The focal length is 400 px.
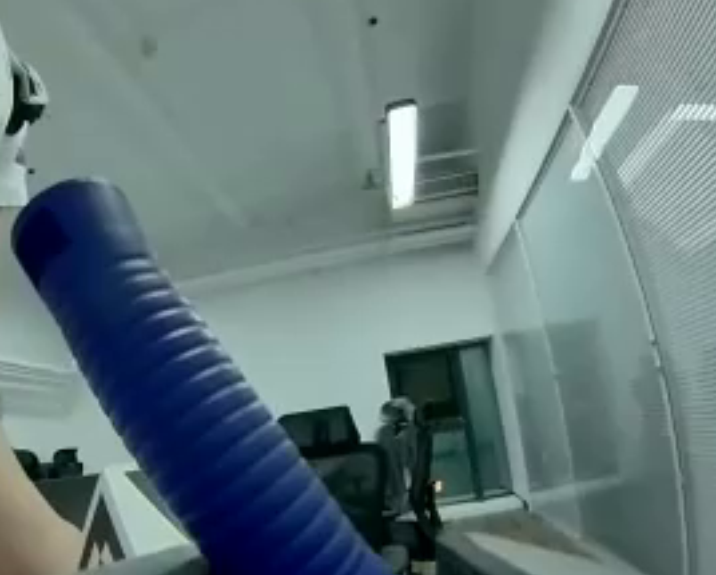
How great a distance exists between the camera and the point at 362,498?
50.23 inches

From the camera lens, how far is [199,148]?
130.54 inches

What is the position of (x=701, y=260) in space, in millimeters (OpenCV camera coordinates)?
(1160, -121, 1151)

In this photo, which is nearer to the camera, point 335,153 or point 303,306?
point 335,153

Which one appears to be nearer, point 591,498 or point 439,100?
point 591,498

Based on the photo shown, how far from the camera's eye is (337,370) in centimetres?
416.0

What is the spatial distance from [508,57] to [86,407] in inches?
207.43

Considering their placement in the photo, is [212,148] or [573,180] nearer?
[573,180]

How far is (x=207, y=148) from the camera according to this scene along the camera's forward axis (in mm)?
3337

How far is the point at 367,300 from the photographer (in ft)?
14.211

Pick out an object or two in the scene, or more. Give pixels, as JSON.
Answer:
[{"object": "ribbed blue grip", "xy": [252, 474]}]

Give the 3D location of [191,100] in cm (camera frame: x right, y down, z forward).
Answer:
(-124.3, -144.9, 283.3)

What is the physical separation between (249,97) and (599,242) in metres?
2.618

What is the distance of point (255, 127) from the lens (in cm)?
326.2

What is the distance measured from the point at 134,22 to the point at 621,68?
264.8 cm

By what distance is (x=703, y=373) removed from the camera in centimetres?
116.2

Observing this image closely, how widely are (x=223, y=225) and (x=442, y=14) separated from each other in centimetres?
291.9

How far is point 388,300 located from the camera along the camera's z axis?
14.153ft
